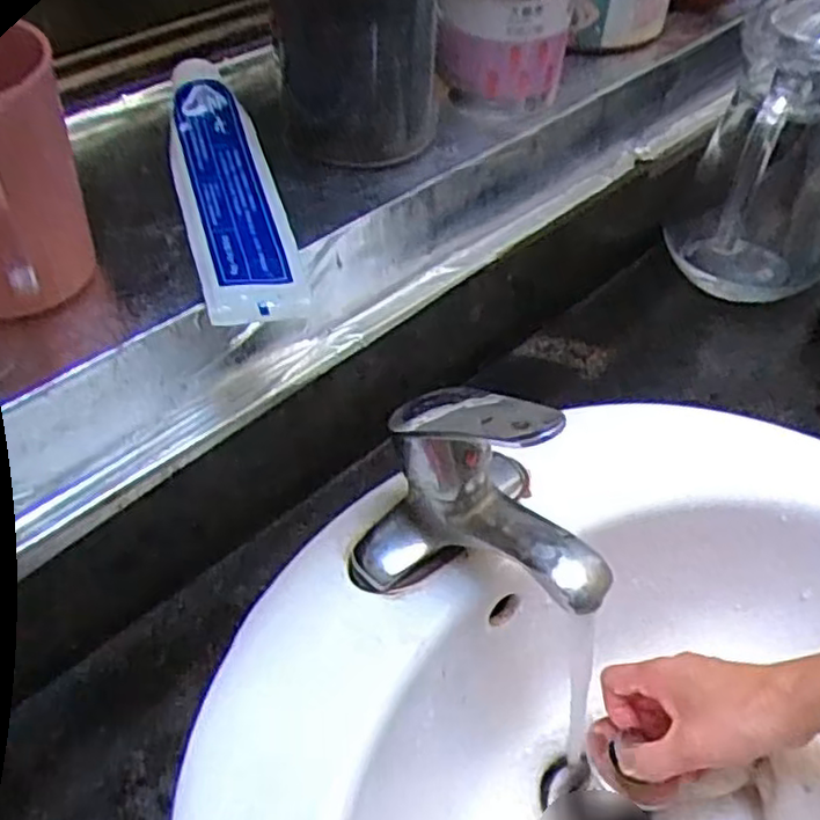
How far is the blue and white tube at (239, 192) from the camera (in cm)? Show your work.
Edges: (194, 59), (263, 322)
True size ≈ 15.1 cm
Size in the image = √((263 − 194)² + (322 − 59)²) = 272 px
Focal length ≈ 790 px
Distance from the camera = focal length × true size / size in the image = 790 × 15.1 / 272 = 43.9 cm
